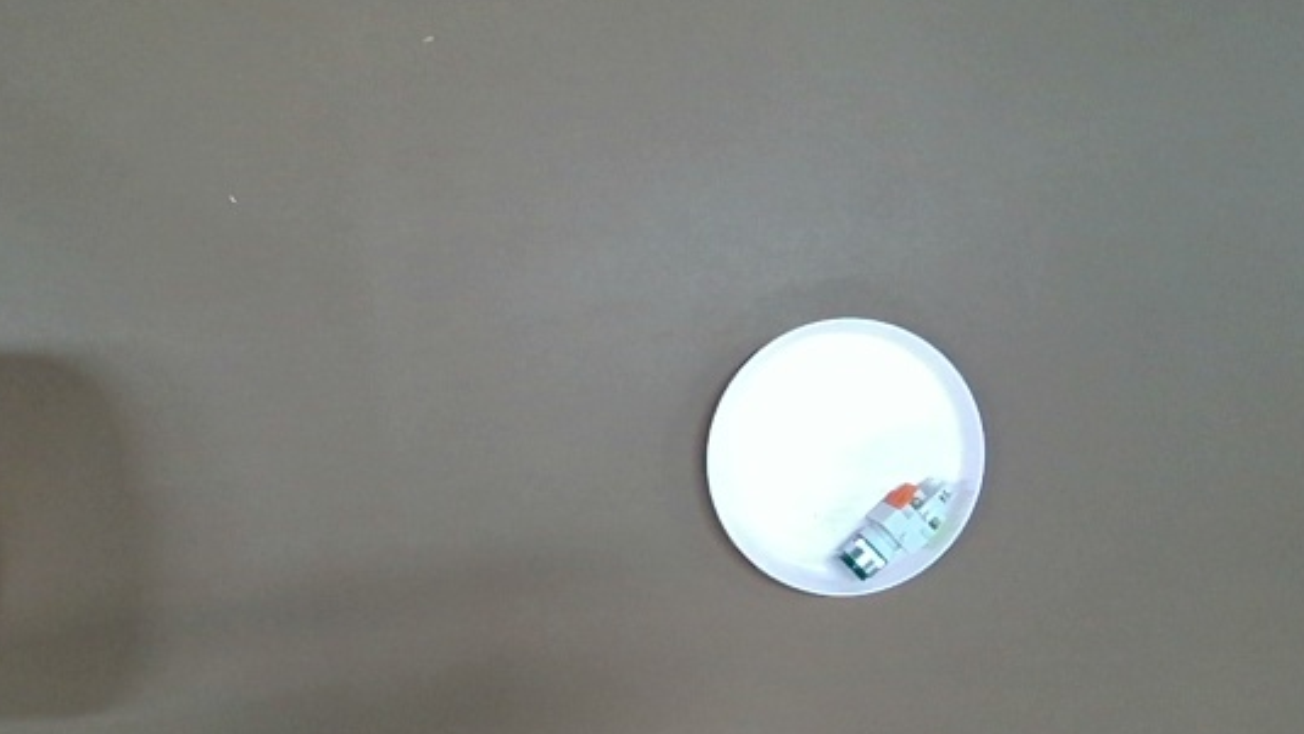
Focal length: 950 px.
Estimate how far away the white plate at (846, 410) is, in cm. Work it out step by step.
Physical span ~ 18.3 cm
Edges: (708, 457), (983, 457)
Apparent span = 983 - 708 = 275 px
Distance = focal length * physical span / apparent span = 950 * 18.3 / 275 = 63.2 cm
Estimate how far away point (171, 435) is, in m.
0.64
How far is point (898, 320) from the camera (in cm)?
63.0
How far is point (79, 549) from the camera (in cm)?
64.7
